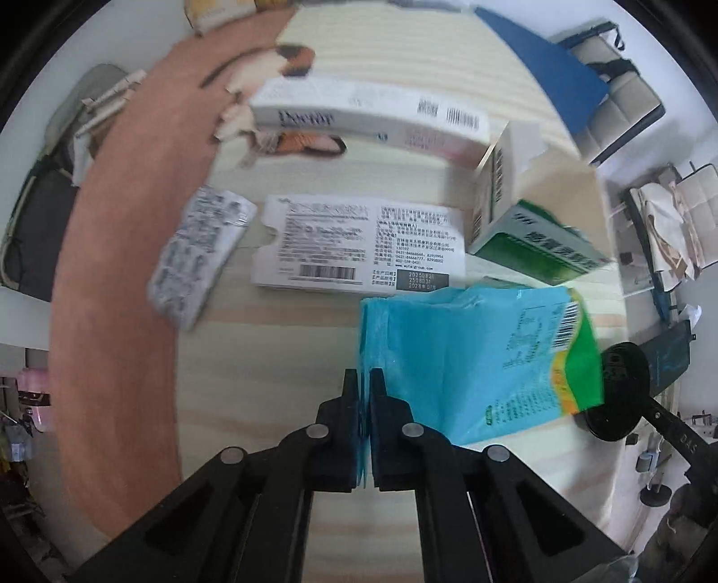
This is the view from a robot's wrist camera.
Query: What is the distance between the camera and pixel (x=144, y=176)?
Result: 8.9 inches.
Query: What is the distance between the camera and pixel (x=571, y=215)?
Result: 5.2 inches.
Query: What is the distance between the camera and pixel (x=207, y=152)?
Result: 9.1 inches.
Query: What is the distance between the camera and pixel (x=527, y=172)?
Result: 5.4 inches.
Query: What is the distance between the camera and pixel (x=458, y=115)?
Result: 8.2 inches.
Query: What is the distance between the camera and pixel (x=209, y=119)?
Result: 9.5 inches.
